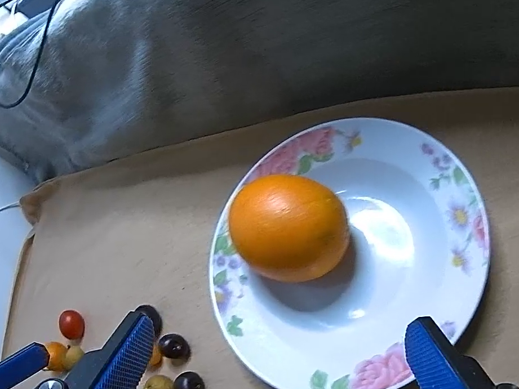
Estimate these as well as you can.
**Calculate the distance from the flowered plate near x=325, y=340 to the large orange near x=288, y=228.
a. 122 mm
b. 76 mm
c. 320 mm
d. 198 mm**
b.

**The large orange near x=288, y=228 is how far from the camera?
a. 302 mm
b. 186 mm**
b.

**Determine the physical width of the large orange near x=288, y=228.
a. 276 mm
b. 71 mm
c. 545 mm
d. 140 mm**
b.

